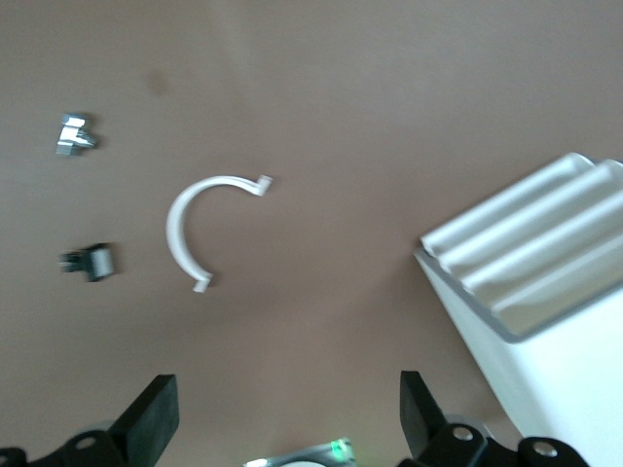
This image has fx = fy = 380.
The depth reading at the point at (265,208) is 552 mm.
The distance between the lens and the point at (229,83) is 506 mm.
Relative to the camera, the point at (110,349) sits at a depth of 596 mm.
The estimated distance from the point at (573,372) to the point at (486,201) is 294 mm.
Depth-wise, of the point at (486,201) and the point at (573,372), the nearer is the point at (573,372).
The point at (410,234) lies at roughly 571 mm from the camera.
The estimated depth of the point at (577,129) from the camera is 542 mm.
